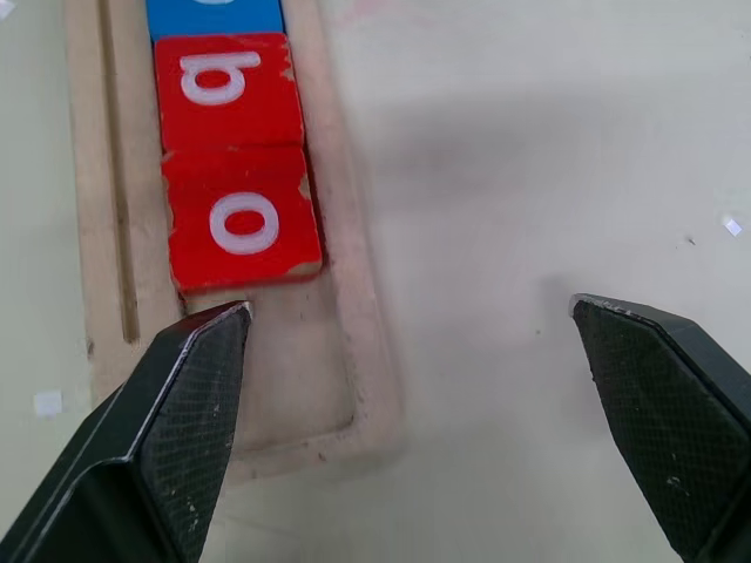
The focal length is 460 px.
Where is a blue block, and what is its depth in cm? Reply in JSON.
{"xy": [202, 20], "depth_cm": 11.1}
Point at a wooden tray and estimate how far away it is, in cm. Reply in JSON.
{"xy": [319, 401], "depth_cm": 9.9}
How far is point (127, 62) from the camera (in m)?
0.11
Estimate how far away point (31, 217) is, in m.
0.10
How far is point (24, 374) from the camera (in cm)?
9.4
